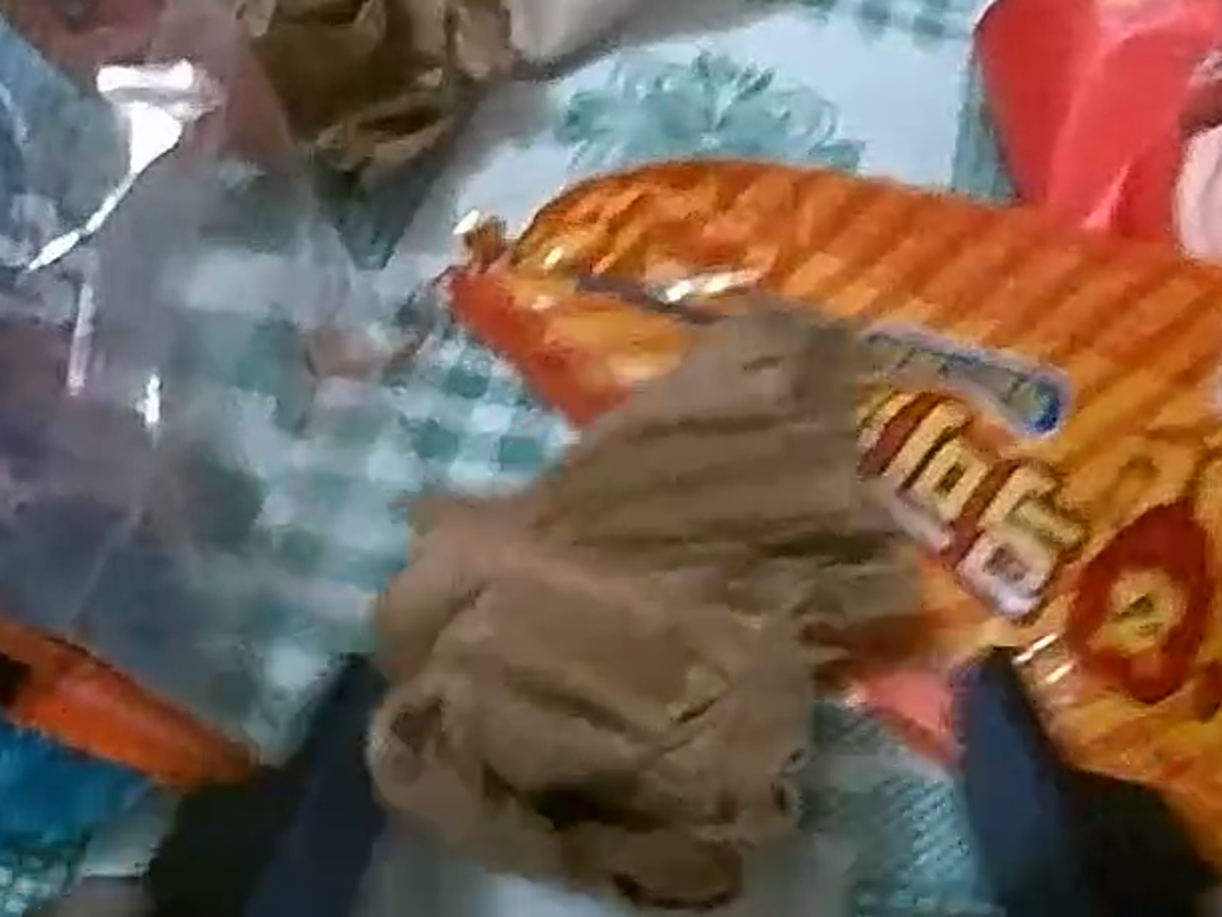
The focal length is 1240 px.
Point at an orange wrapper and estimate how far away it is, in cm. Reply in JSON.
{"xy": [1216, 530], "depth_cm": 11.8}
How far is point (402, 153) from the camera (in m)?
0.177
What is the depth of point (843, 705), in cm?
13.3
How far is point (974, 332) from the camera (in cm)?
15.0
